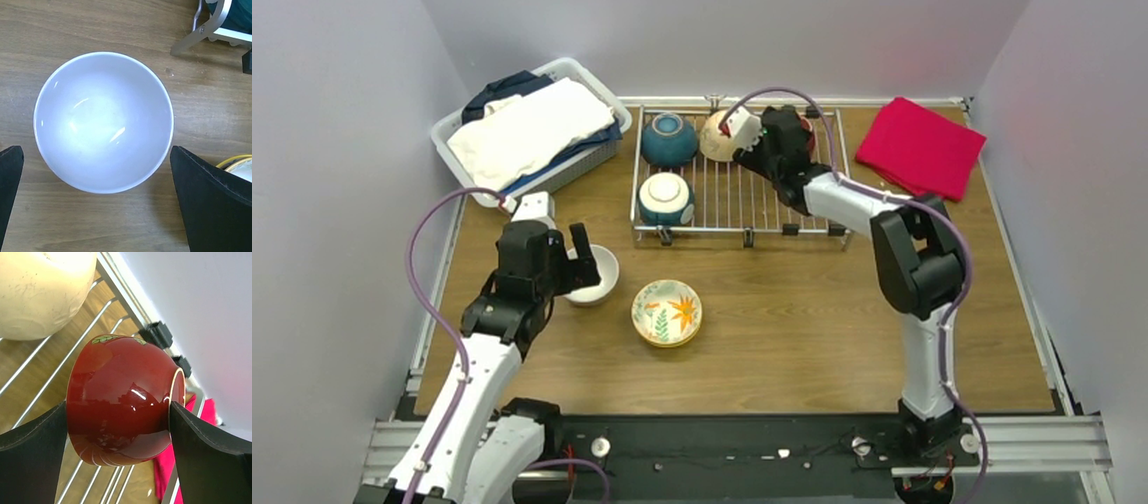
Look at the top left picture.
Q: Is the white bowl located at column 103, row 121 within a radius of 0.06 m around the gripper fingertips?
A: nope
